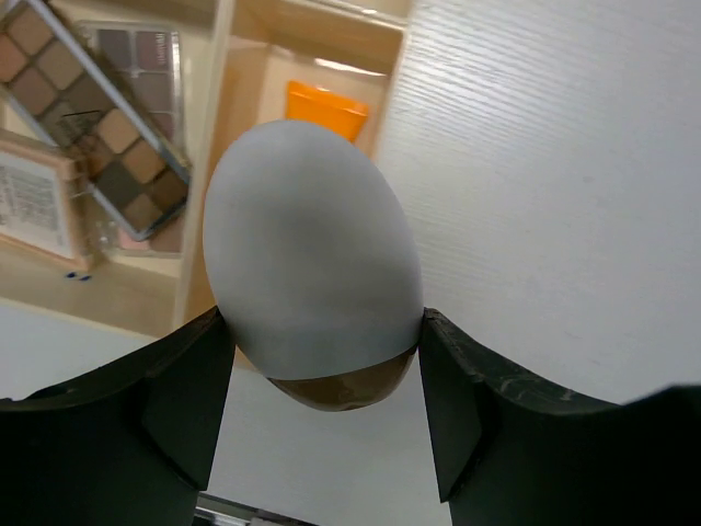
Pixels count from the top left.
**Question:** Would you say the spot at pixel 36,159 or the spot at pixel 366,498 is farther from the camera?
**Answer:** The spot at pixel 366,498

**Question:** The spot at pixel 609,361 from the spot at pixel 366,498, distance?
**Answer:** Approximately 7.9 in

**Question:** Determine the distance from the spot at pixel 326,52 to the spot at pixel 370,113.
**Answer:** Approximately 1.6 in

**Question:** Hey, which is nearer the camera, the spot at pixel 619,100 or the spot at pixel 213,388?
**Answer:** The spot at pixel 213,388

**Question:** depth of the spot at pixel 609,361 relative to the spot at pixel 370,113, how much more
**Answer:** Approximately 1.6 in

**Question:** Guess how far the spot at pixel 326,52 is from the lens.
**Answer:** Approximately 9.2 in

**Question:** I need the actual distance from the spot at pixel 213,388 to the spot at pixel 619,100, not the on-screen one.
**Answer:** Approximately 10.1 in

